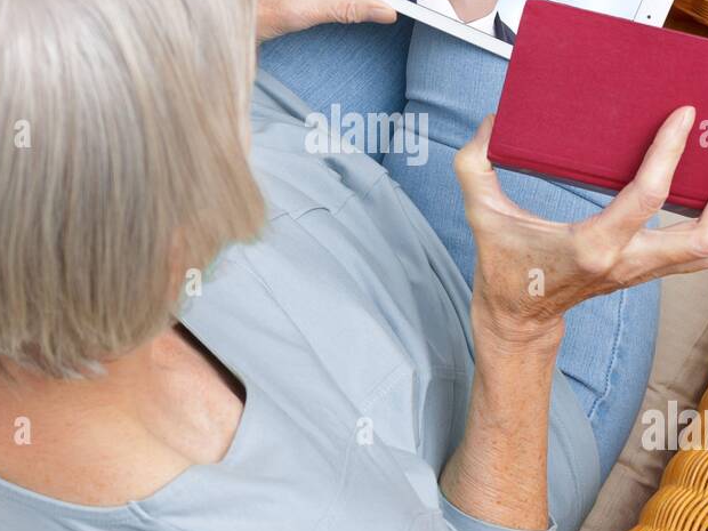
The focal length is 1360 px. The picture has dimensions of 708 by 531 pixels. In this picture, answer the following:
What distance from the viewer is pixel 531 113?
2.99ft

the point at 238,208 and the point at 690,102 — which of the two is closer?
the point at 238,208

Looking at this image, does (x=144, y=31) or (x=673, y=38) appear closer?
(x=144, y=31)

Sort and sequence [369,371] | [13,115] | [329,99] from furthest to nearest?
[329,99], [369,371], [13,115]

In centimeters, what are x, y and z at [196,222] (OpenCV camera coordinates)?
(-7, -2, 62)

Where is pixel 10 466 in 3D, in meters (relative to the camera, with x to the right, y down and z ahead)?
(-0.18, 0.11, 0.73)

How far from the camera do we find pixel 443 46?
3.70ft

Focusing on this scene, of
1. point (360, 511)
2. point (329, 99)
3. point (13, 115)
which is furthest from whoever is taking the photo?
point (329, 99)

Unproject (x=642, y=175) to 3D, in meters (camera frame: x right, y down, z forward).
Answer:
(0.19, -0.06, 0.88)

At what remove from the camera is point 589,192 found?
1.07m

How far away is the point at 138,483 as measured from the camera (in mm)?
715

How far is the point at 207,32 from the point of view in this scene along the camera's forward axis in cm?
59

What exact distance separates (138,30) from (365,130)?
2.06ft

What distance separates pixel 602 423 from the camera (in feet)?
3.53

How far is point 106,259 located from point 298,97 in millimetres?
579

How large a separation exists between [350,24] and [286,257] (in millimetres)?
359

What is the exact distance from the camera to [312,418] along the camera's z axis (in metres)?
0.82

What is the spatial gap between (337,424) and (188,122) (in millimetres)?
295

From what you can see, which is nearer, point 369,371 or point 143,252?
point 143,252

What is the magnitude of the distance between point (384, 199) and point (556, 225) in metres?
0.20

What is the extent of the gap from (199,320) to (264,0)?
0.40 m

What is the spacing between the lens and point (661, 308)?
1156 millimetres

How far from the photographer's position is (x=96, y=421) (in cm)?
71
